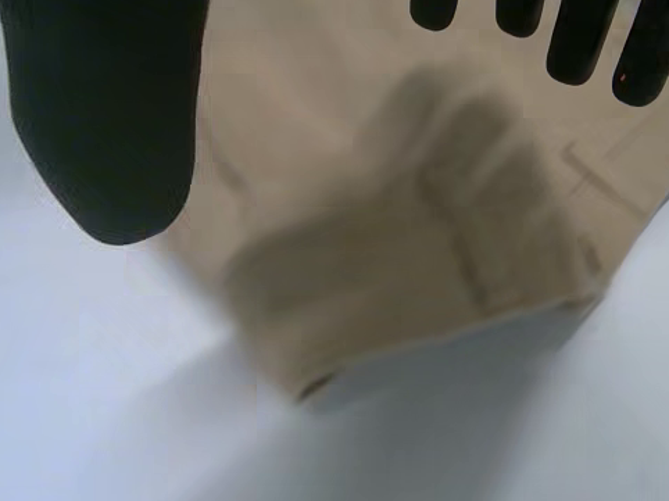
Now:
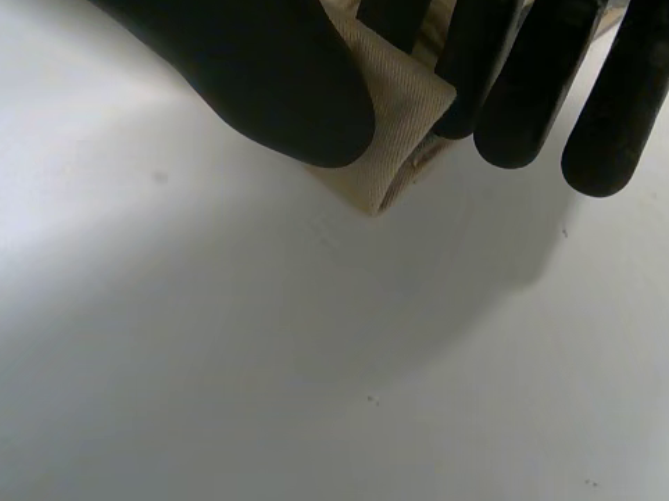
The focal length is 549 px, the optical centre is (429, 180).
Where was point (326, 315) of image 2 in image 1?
out of view
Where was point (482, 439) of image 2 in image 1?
out of view
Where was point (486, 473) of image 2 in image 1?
out of view
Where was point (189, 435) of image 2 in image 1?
out of view
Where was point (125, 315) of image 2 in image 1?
out of view
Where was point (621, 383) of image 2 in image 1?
out of view
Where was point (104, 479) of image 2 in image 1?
out of view
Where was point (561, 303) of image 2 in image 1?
out of view
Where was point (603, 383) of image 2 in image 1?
out of view
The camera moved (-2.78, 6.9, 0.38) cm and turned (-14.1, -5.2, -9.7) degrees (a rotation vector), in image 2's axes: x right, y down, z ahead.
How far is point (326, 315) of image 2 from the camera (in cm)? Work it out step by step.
Match in image 1: out of view, so can't triangulate
Depth: about 11.8 cm
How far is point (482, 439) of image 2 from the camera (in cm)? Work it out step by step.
Match in image 1: out of view, so can't triangulate
Depth: about 11.5 cm
